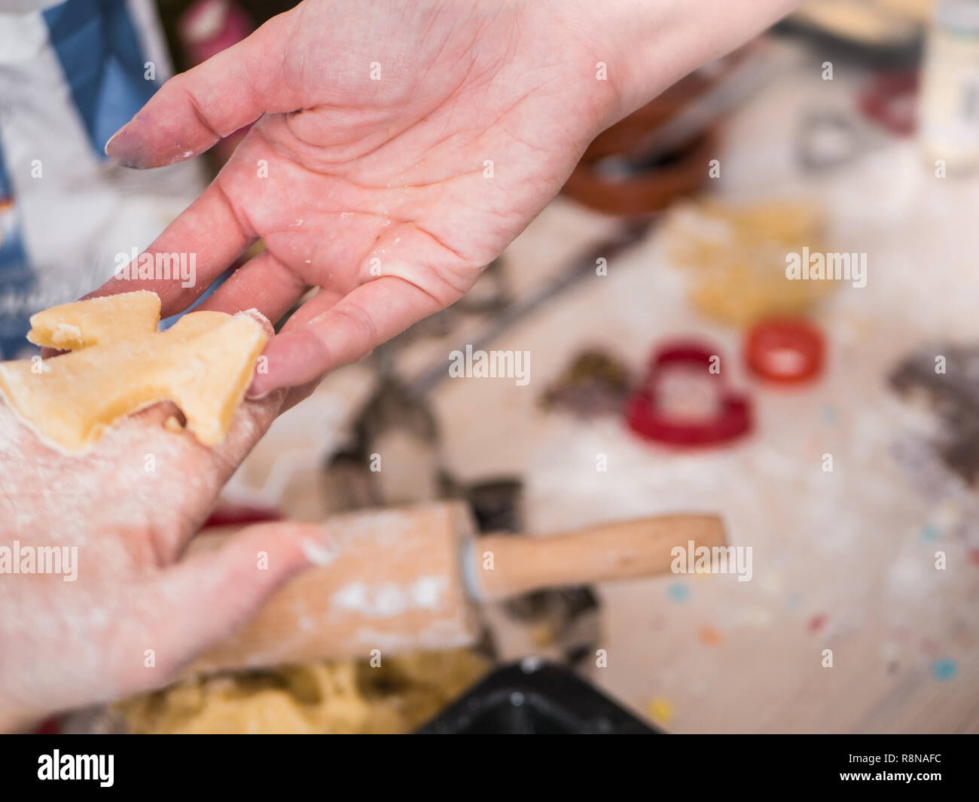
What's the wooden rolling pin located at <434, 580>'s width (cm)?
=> ~5.8 cm
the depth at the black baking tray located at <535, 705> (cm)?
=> ~59.4 cm
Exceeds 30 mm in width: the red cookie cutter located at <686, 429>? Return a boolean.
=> true
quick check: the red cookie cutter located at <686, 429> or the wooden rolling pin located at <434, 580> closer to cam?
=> the wooden rolling pin
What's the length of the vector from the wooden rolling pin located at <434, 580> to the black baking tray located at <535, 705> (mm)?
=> ~65 mm
